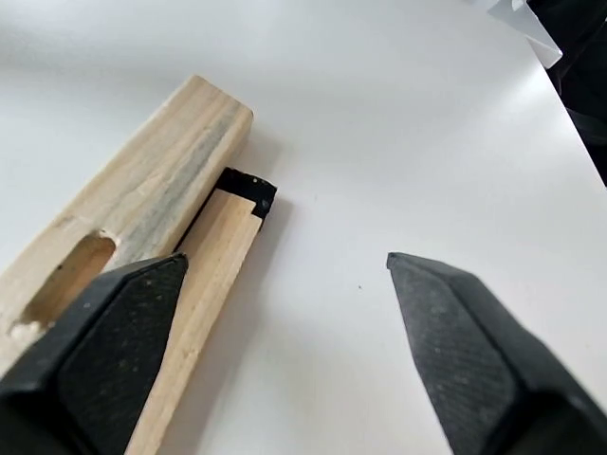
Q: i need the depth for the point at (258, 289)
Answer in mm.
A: about 119 millimeters
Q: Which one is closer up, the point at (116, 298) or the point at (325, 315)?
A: the point at (116, 298)
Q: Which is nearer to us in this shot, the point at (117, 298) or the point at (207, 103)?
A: the point at (117, 298)
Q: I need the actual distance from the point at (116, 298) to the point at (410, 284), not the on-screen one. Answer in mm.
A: about 75 millimeters
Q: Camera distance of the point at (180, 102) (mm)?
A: about 133 millimeters
